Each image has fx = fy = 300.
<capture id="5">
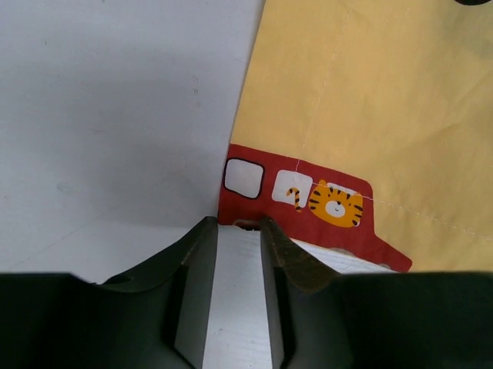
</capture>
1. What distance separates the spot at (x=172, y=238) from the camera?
149 mm
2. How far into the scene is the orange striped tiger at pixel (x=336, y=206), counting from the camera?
141 mm
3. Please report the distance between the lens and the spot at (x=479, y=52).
117 mm
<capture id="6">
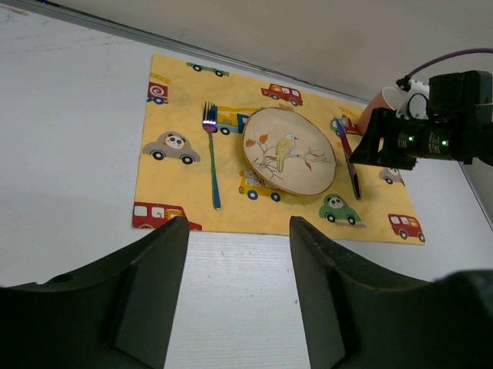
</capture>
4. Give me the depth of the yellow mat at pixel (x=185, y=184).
471 mm
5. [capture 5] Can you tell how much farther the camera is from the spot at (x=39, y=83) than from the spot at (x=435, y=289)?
92 mm
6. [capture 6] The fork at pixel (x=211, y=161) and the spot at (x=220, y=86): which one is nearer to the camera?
the fork at pixel (x=211, y=161)
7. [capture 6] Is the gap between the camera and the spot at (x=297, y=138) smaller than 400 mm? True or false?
false
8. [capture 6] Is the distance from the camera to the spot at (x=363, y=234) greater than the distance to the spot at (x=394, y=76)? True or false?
false
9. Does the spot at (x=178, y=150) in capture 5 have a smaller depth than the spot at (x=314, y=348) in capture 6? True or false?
false
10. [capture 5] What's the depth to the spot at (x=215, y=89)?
124 mm
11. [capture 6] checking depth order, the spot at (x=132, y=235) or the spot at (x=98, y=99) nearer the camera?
the spot at (x=132, y=235)
